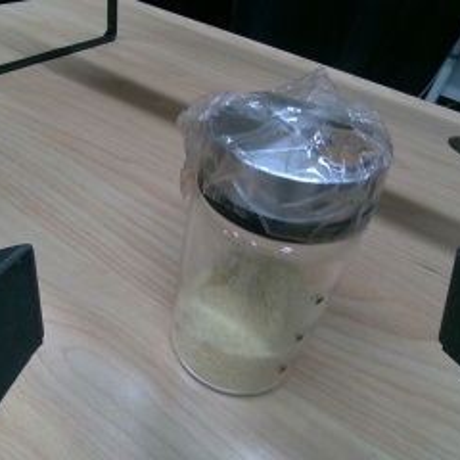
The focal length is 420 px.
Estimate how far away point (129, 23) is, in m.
0.52
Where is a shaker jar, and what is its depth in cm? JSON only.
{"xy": [288, 152], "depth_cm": 11.1}
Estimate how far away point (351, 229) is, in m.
0.12
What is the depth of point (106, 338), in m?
0.18
